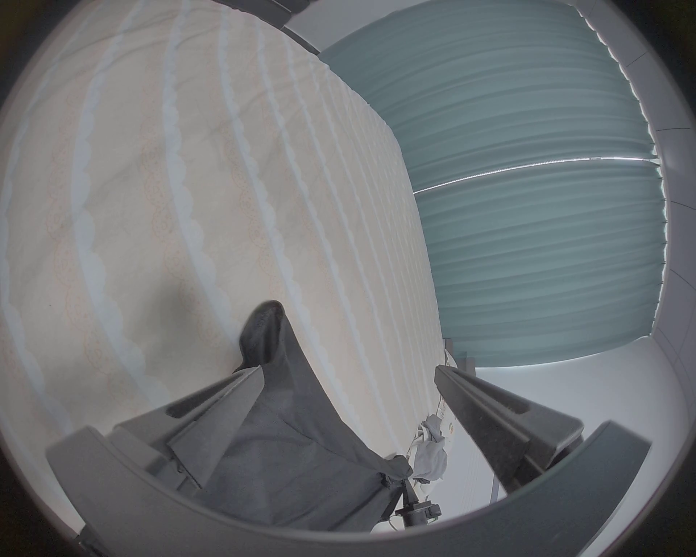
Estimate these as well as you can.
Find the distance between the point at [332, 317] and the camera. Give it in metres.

0.245

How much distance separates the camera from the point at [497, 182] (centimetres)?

98.5

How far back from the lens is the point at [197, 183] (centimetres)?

11.8

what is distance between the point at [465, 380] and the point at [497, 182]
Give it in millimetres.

1512

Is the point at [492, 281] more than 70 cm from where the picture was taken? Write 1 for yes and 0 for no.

1

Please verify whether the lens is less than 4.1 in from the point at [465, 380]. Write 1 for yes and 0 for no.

1

